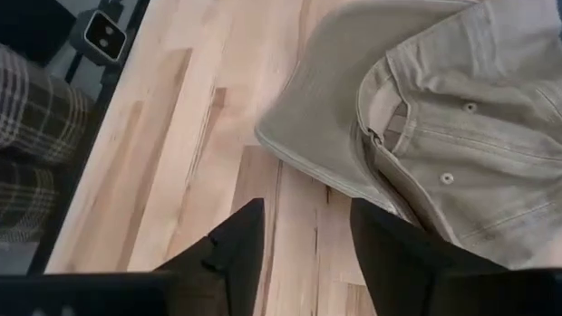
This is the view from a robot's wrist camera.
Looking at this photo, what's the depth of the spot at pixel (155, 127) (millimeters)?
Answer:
303
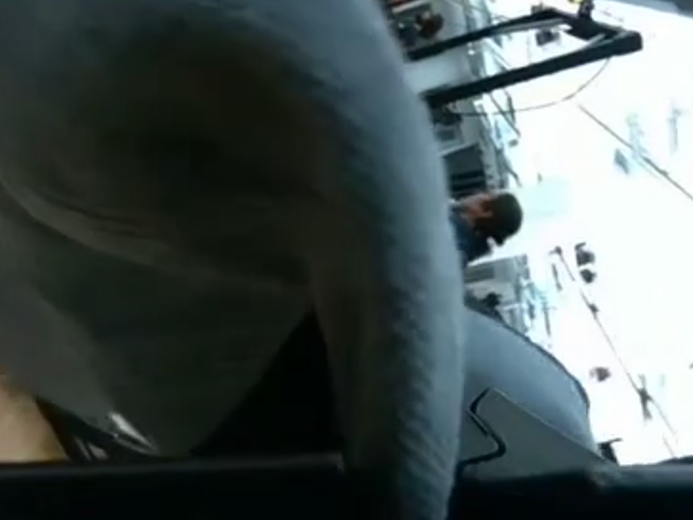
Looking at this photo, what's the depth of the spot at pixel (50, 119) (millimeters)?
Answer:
92
